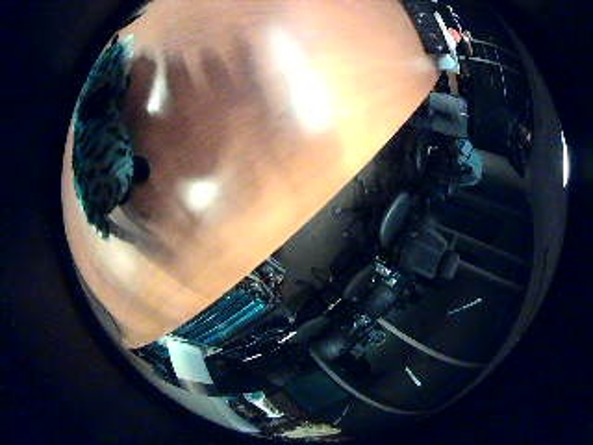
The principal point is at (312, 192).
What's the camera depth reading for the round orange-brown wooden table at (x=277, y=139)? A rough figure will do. It's about 13 cm away.
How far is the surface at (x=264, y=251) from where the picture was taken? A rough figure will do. It's about 15 cm away.
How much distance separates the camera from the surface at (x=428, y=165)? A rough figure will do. About 158 cm from the camera.
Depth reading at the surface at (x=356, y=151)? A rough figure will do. 20 cm.
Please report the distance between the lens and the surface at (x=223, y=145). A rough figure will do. Somewhere near 10 cm.
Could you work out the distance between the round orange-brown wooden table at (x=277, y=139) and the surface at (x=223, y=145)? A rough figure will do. That's roughly 5 cm.
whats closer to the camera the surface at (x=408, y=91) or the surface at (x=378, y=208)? It's the surface at (x=408, y=91).
